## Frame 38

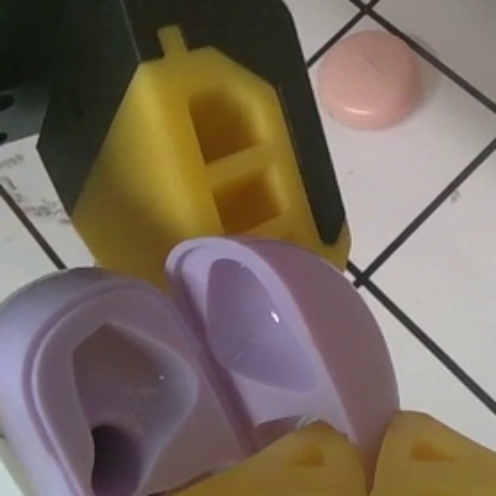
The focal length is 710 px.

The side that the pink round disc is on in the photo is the right.
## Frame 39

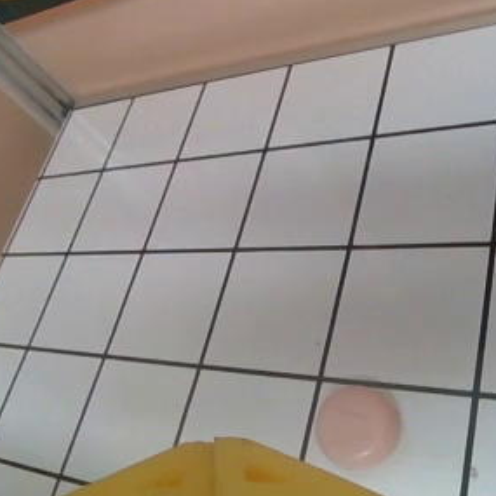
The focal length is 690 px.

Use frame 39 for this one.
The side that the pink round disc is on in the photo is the right.
